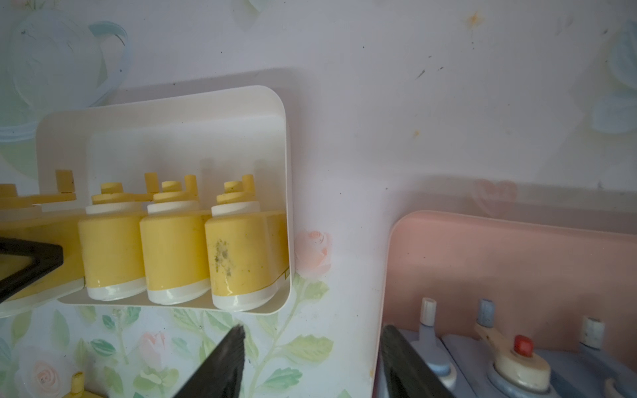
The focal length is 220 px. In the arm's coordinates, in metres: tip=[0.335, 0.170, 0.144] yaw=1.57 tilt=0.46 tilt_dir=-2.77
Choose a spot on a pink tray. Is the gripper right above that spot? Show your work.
Pink tray: pixel (483, 262)
Where the gripper would land: (337, 255)
Error right in the image ≈ 0.132 m
Error up in the image ≈ 0.000 m
Image right, in the arm's axes = (cos(yaw), sin(yaw)) = (cos(1.57), sin(1.57)) = (0.001, 1.000)
Image up, in the arm's axes = (-sin(yaw), cos(yaw)) = (-1.000, 0.001)
Move = error right × image right + error up × image up = 0.132 × (0.001, 1.000) + 0.000 × (-1.000, 0.001) = (0.000, 0.132) m
Target = tip + move = (0.335, 0.170) + (0.000, 0.132) = (0.335, 0.302) m
Length of the move = √(0.000² + 0.132²) = 0.132 m
Lined up (within 0.02 m)? 0.132 ≥ 0.02, so no
